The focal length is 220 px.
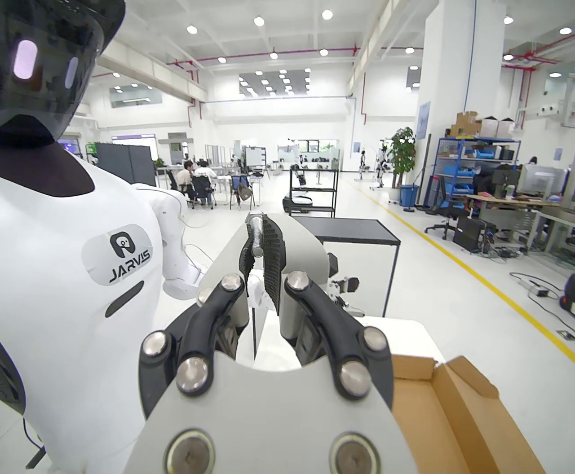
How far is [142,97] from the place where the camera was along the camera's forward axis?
19.852 feet

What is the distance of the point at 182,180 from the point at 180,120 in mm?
2684

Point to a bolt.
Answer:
(255, 233)

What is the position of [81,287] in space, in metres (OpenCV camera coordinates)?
(-0.208, 0.062, 0.226)

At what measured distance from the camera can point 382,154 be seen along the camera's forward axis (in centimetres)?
640.5

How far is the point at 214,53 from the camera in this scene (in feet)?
19.714

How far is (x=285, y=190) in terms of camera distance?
5.866 metres

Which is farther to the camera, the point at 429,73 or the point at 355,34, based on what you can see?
the point at 355,34

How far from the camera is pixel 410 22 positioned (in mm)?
4193

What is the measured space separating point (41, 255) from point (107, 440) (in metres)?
0.321

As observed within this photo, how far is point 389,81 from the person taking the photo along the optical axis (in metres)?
6.038

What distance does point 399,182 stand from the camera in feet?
17.170

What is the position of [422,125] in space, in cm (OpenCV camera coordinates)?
(299.1, -213.8, 430.4)

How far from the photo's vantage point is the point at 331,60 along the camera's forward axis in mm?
6179

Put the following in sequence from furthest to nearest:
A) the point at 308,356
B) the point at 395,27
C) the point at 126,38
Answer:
the point at 126,38 → the point at 395,27 → the point at 308,356

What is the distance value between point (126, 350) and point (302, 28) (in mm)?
6767

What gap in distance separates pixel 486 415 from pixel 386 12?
6045 mm

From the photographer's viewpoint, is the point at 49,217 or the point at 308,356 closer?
the point at 308,356
